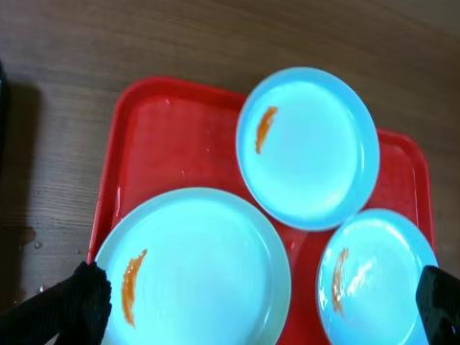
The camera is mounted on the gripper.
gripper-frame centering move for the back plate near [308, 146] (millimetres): 53 to the right / 61 down
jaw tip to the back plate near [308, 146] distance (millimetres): 288
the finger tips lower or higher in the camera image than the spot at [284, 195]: lower
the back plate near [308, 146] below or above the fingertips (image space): above
